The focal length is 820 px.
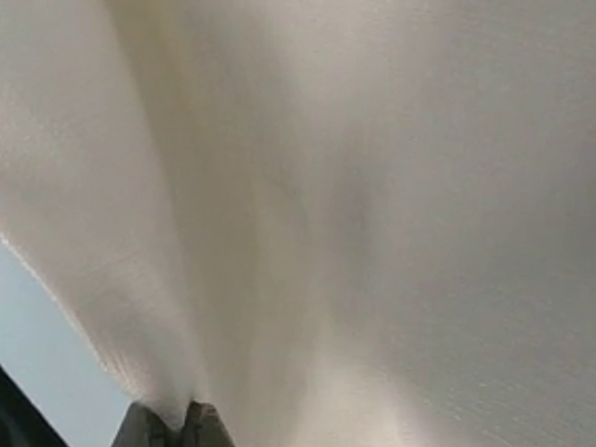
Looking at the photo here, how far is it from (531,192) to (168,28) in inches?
3.41

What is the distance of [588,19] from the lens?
0.109 meters

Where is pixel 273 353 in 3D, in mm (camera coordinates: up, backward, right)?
(-30, -189, -6)

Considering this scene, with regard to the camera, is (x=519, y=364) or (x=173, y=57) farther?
(x=173, y=57)

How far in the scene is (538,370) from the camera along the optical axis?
13.3 centimetres

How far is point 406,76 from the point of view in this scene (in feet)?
0.441

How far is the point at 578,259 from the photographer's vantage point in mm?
121

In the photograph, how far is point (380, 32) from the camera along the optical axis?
136mm

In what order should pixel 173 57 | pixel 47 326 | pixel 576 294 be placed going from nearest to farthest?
pixel 576 294 → pixel 173 57 → pixel 47 326

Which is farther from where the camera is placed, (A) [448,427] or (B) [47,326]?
(B) [47,326]

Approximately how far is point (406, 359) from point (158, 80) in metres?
0.077

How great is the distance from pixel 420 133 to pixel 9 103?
0.073 m

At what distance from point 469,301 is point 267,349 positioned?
63 millimetres

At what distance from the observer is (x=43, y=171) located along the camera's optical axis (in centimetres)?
14.8

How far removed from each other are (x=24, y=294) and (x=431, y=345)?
0.231m

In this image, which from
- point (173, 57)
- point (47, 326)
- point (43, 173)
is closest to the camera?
point (43, 173)

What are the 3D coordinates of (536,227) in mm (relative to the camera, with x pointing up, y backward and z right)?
(-1, -124, 34)

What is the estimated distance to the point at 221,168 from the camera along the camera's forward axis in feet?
0.584

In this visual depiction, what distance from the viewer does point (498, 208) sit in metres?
0.129

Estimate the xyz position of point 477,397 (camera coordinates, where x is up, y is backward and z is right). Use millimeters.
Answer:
(-30, -145, 31)

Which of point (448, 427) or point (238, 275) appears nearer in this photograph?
point (448, 427)

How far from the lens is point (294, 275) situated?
0.174 meters

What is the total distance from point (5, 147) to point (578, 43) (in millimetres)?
95
